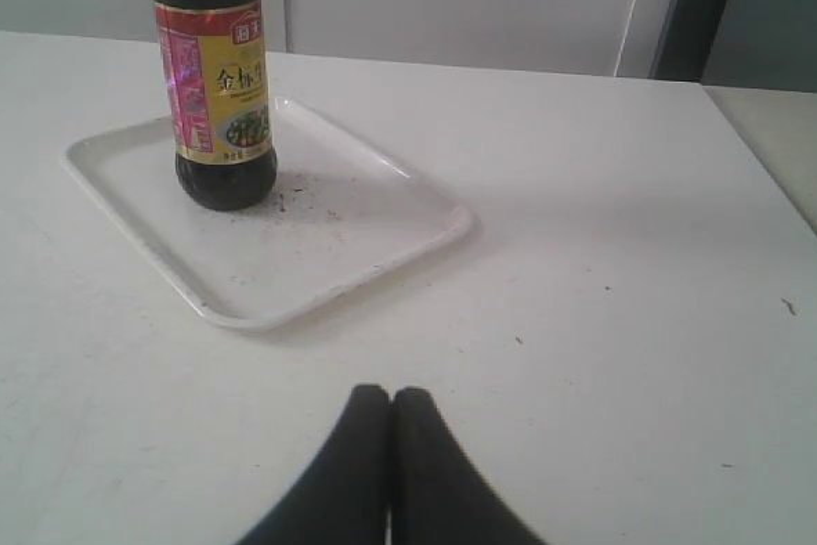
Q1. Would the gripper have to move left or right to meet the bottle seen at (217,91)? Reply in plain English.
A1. Should be left.

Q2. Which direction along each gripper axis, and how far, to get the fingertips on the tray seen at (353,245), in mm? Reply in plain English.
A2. Move the gripper 20 millimeters to the left, 71 millimeters down and 304 millimeters forward.

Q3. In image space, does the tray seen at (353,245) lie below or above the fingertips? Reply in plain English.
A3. The tray seen at (353,245) appears above the fingertips in the photo.

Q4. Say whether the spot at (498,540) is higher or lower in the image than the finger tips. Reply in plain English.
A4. The spot at (498,540) is lower in the image.

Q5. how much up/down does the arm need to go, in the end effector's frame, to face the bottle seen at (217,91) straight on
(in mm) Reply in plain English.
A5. Roughly 23 millimeters up.

